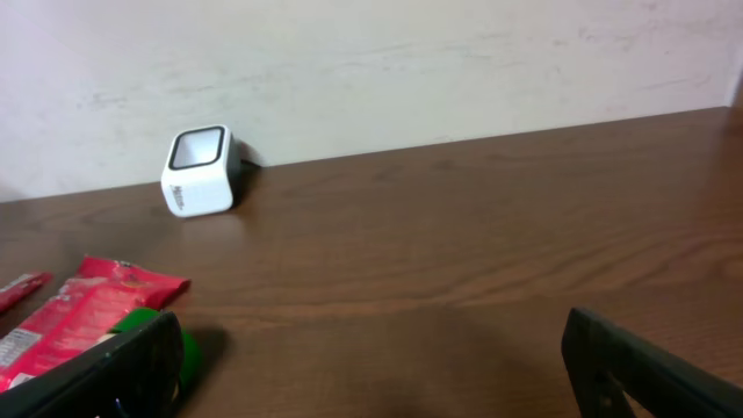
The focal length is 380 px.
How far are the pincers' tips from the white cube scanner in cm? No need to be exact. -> My estimate: 45 centimeters.
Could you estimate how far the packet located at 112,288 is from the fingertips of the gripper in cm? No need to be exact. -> Estimated at 34 centimeters.
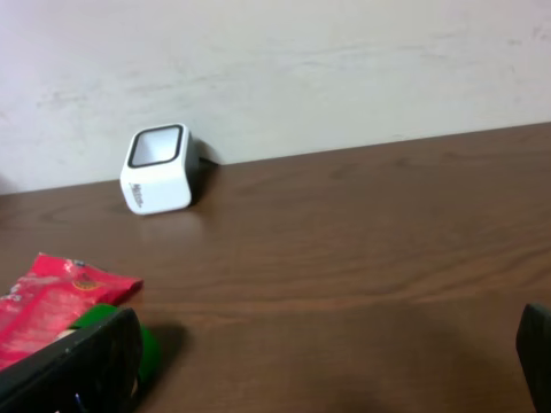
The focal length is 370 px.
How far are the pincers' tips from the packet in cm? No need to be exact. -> My estimate: 34 centimeters.
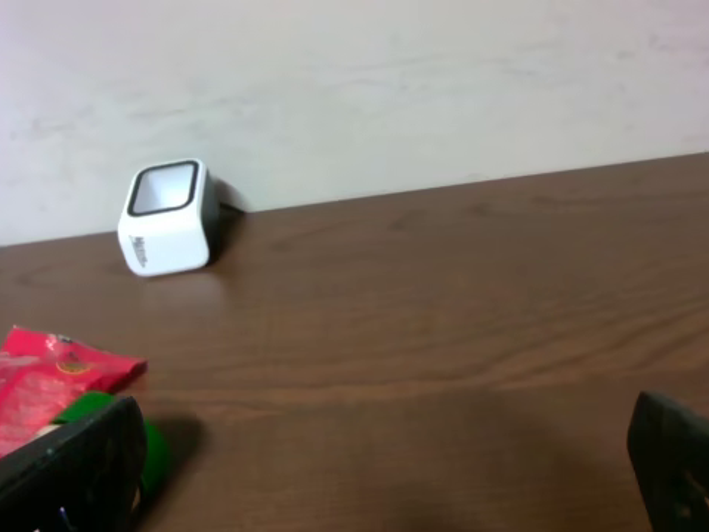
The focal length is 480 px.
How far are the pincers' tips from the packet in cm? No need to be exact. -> My estimate: 34 centimeters.
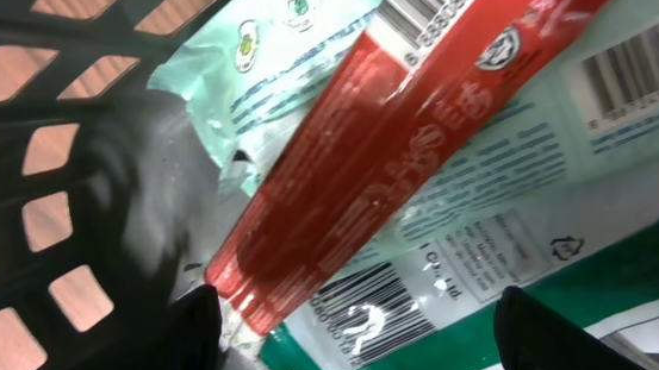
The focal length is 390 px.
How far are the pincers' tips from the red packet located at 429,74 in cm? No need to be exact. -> My estimate: 6 centimeters.
